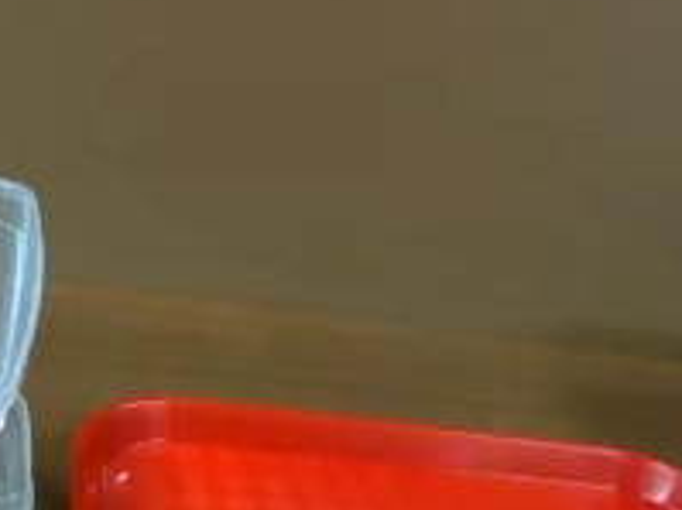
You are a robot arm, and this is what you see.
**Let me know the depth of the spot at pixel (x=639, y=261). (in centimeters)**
68.2 cm

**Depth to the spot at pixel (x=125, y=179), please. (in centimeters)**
59.5 cm

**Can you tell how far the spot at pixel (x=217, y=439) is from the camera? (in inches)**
18.9 in

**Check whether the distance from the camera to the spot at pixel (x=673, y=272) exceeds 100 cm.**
no

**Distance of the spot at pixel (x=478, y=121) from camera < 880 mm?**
yes

